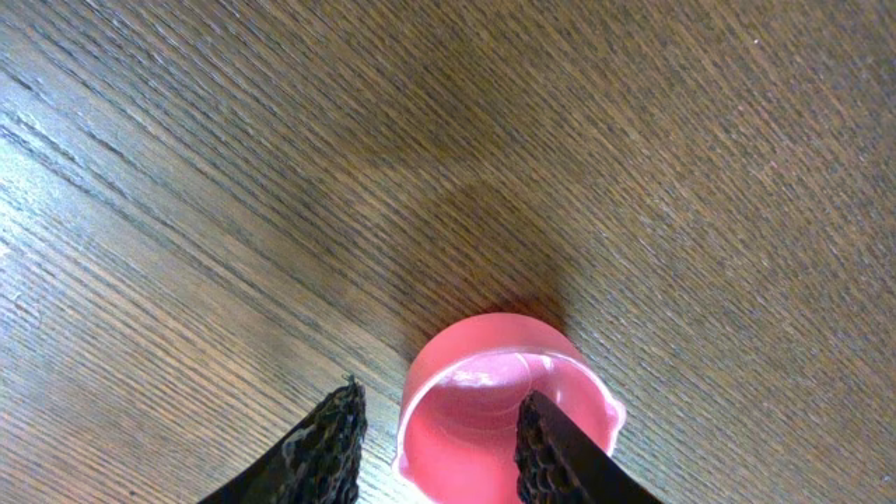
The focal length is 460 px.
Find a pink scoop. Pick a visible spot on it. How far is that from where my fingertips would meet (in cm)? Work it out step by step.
Where the fingertips would meet: pixel (444, 413), depth ~ 9.5 cm
Pink scoop: pixel (468, 424), depth ~ 11.3 cm
Ahead = object depth - fingertip depth = 11.3 - 9.5 = 1.8 cm
Right of the fingertips ~ 0.6 cm
Down from the fingertips ~ 0.9 cm
Total distance = sqrt(ahead**2 + right**2 + down**2) = sqrt(1.8**2 + 0.6**2 + 0.9**2) = 2.1 cm
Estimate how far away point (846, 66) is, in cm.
10.0
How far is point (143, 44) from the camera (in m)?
0.09
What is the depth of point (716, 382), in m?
0.12
